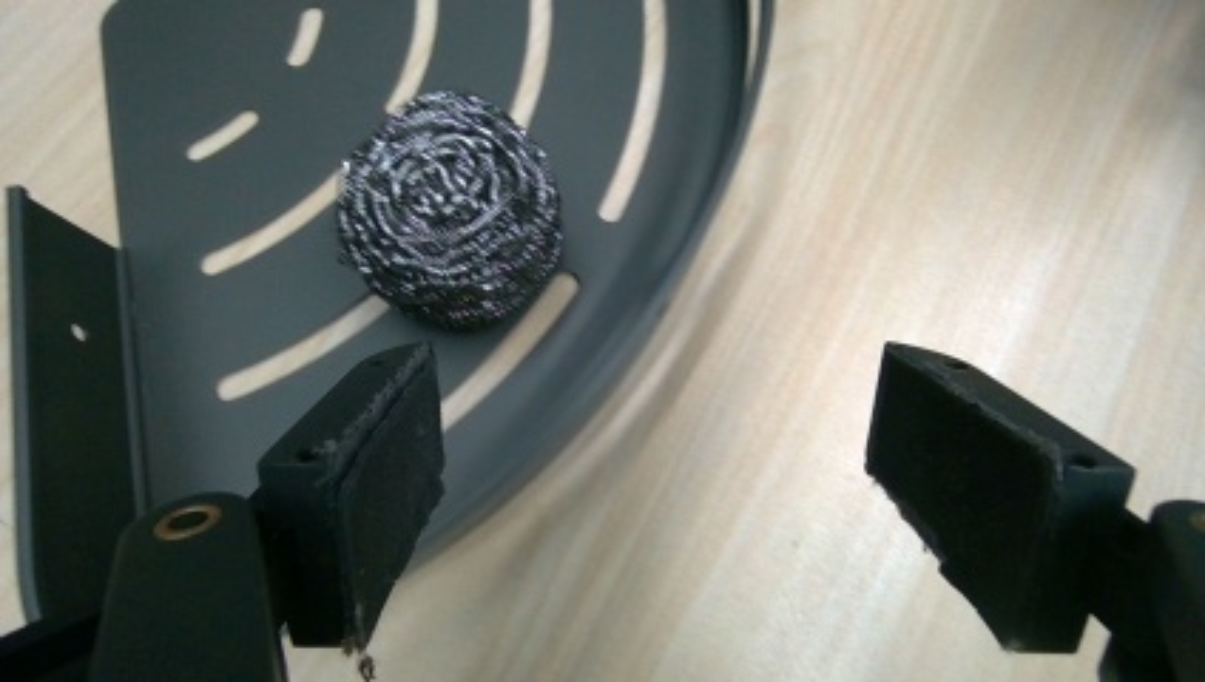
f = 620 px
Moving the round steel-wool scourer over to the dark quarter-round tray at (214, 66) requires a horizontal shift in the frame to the left.
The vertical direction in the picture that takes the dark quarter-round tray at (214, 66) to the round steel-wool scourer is down.
